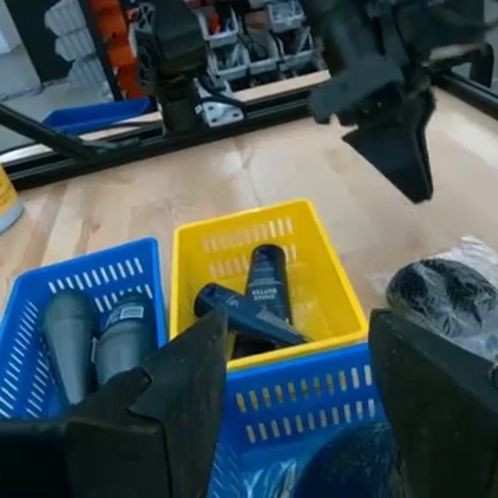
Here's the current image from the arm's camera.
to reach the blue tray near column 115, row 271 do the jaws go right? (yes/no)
no

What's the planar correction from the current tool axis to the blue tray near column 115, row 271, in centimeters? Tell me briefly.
It's 12.2 cm left and 8.5 cm down.

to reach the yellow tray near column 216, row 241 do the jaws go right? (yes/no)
no

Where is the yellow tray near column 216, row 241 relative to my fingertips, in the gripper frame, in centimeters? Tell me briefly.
Move 4.2 cm left, 6.4 cm down and 24.9 cm forward.

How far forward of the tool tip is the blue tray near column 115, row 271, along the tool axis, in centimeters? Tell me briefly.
Around 23.4 cm forward.

